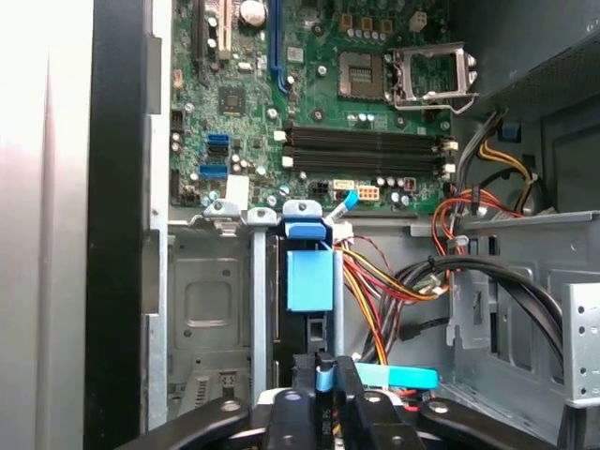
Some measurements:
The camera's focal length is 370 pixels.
Q1. Report the point-to-point distance between point (554, 68) and the disk near (309, 272).
Options: 23.7 centimetres | 73.9 centimetres | 41.8 centimetres
A1. 23.7 centimetres

Q2. what is distance of the disk near (309, 272) to the camera
Options: 16.2 centimetres | 33.0 centimetres
A2. 16.2 centimetres

Q3. is the motherboard near (309, 84) further away than 20 centimetres from cam
Options: Yes | No
A3. Yes

Q4. What distance is point (457, 106) from the camera at?
Options: 15.0 centimetres | 7.0 centimetres | 3.3 centimetres | 32.0 centimetres
A4. 32.0 centimetres

Q5. What's the range from the camera to point (78, 112)?
Options: 19.0 centimetres | 29.4 centimetres
A5. 29.4 centimetres

